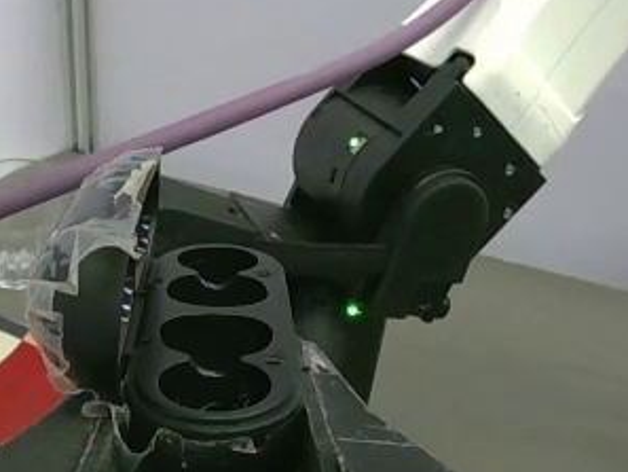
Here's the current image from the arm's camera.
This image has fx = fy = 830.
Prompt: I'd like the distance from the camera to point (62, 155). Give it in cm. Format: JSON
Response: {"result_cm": 99.4}

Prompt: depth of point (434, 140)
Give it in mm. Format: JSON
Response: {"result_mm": 286}

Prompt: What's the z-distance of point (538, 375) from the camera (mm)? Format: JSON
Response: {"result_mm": 627}

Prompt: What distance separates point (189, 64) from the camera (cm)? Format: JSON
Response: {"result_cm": 94.2}

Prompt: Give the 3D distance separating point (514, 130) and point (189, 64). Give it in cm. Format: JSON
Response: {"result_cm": 69.7}

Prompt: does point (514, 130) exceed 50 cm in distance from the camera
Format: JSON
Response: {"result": false}

